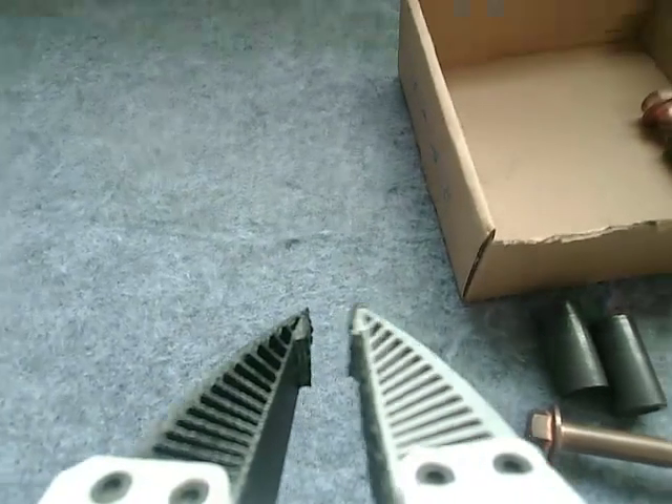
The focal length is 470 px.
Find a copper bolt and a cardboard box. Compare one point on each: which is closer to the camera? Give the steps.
Copper bolt: pixel (557, 436), depth ≈ 16.5 cm
Cardboard box: pixel (549, 184), depth ≈ 23.6 cm
Compare the depths: 16.5 < 23.6
Answer: copper bolt
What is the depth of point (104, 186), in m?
0.259
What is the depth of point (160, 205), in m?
0.249
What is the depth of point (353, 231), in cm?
23.2
